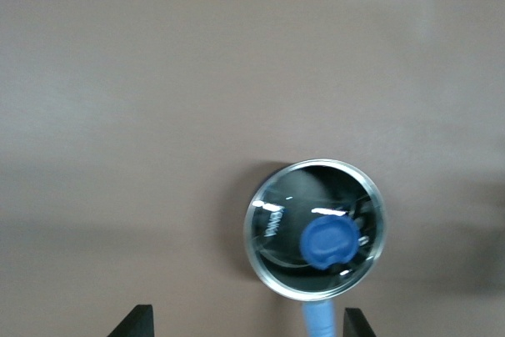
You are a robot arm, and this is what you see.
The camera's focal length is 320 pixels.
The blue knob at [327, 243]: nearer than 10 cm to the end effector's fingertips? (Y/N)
N
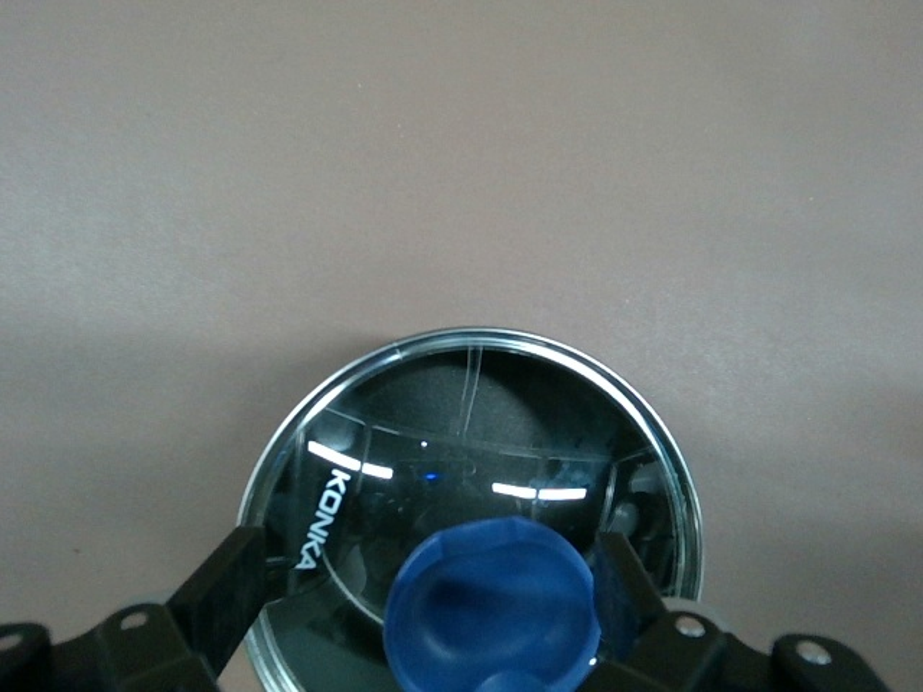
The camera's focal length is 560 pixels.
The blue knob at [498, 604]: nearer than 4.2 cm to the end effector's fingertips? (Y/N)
Y
